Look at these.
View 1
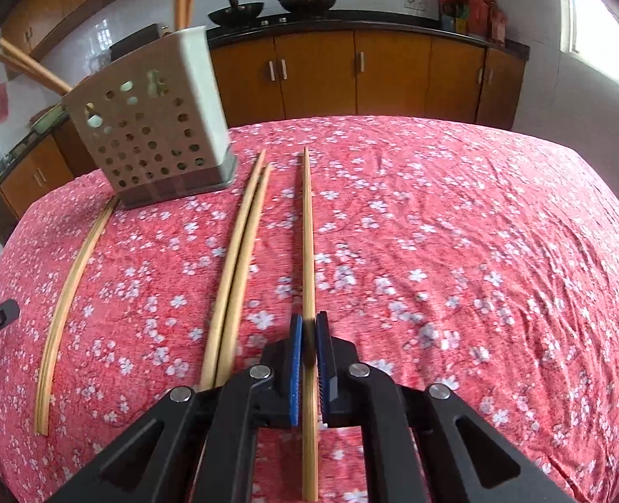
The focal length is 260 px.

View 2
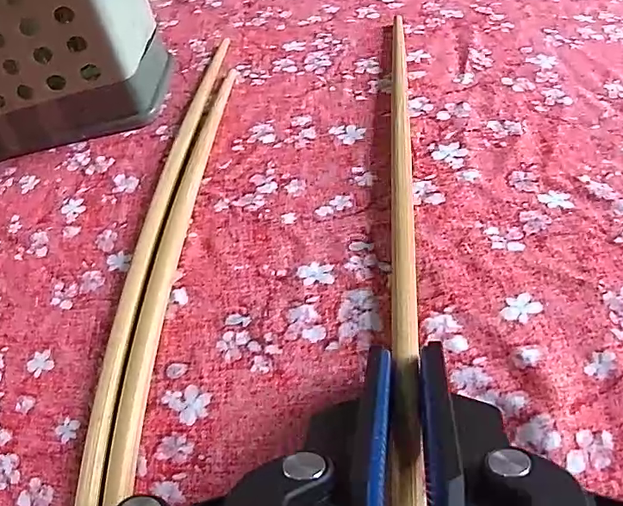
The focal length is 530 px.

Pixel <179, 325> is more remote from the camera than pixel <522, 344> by 1.0 in.
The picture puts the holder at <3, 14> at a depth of 6.8 in.
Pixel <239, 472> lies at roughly 4.8 in from the camera.
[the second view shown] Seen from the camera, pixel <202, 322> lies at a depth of 5.9 in.
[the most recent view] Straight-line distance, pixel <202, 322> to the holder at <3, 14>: 5.9 in.
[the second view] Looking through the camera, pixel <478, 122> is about 7.2 in away.
